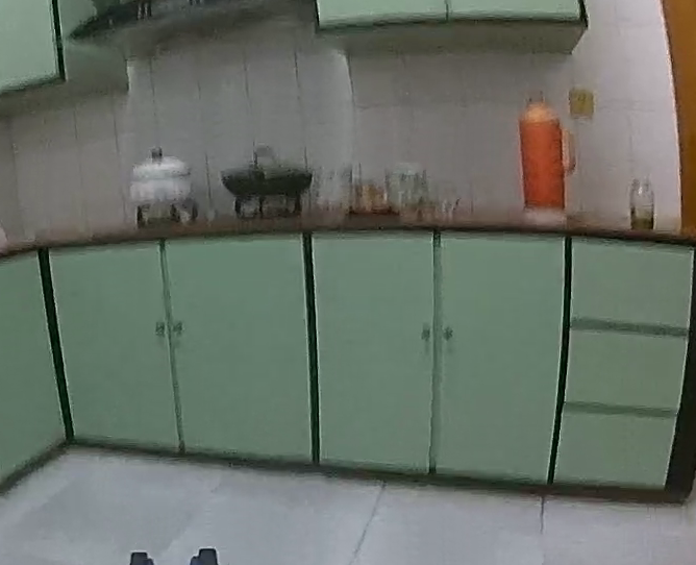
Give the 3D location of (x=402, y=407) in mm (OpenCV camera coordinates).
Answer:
(167, 359, 1875)

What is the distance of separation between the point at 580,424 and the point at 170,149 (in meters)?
1.803

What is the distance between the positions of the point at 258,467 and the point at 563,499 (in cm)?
100.2

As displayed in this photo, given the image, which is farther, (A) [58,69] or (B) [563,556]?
(A) [58,69]

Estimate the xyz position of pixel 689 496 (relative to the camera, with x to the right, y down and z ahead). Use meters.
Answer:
(1.150, 0.600, 1.791)

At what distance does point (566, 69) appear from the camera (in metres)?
2.138

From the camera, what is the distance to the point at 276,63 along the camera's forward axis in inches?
92.02

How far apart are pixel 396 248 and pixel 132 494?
3.606 ft

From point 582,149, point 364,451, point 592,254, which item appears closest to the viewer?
point 592,254

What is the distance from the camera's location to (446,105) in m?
2.241

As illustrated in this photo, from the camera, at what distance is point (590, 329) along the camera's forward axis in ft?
5.627

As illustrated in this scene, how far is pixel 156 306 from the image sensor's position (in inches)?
78.52

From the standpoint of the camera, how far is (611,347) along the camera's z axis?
1.708 m

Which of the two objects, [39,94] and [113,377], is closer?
[113,377]

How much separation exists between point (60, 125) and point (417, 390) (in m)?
1.882

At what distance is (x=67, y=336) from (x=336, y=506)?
110.8cm

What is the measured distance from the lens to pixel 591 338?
5.634 ft

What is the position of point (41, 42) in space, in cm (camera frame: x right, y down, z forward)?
(-103.4, -92.2, 203.1)

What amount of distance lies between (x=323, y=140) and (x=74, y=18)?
3.378 feet

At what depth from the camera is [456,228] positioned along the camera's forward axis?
175.5 cm

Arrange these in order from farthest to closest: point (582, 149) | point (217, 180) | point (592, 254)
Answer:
point (217, 180), point (582, 149), point (592, 254)

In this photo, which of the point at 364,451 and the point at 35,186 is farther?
the point at 35,186

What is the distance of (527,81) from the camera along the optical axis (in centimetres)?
217.1
